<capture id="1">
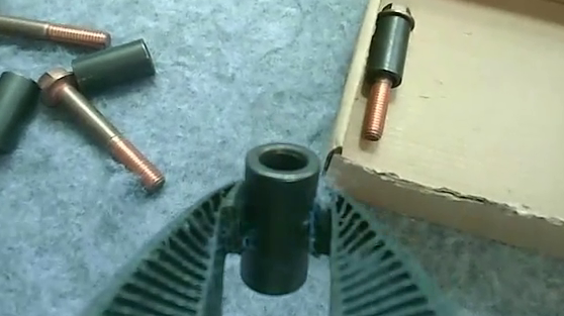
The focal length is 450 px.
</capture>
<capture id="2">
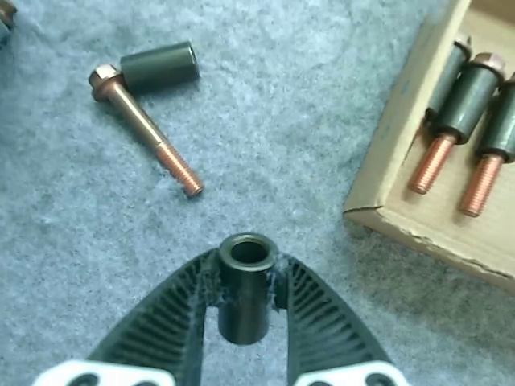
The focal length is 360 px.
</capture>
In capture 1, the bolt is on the left.
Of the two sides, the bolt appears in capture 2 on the left.
